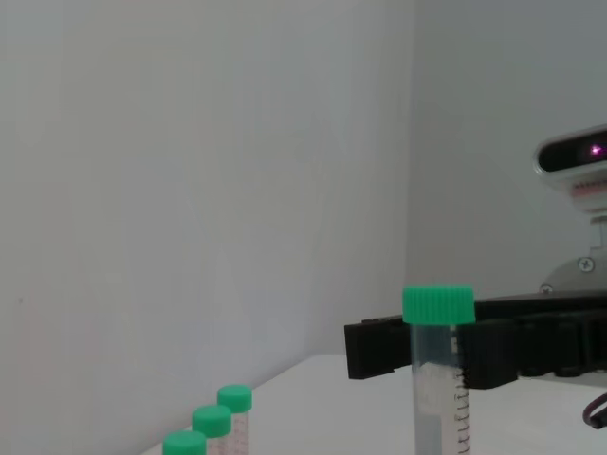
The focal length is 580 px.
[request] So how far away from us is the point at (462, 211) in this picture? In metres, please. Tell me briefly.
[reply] About 1.064 meters.
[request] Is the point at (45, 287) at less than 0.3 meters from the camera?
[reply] no
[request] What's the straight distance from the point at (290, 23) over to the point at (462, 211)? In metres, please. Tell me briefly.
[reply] Close to 0.495 meters.
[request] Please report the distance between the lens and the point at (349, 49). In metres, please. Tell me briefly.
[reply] Somewhere near 0.905 meters.
